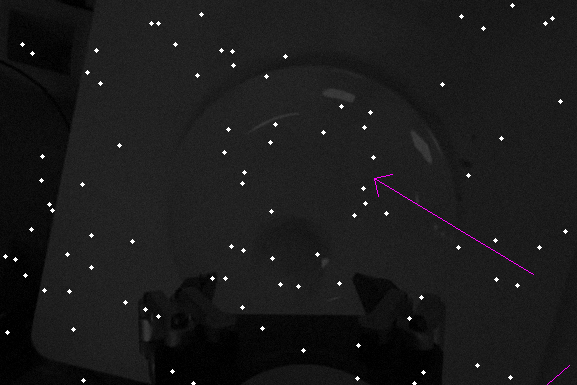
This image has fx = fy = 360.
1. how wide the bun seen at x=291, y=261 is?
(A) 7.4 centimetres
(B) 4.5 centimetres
A
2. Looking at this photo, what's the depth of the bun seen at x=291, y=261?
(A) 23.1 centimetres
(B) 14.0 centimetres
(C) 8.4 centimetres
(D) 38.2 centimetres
D
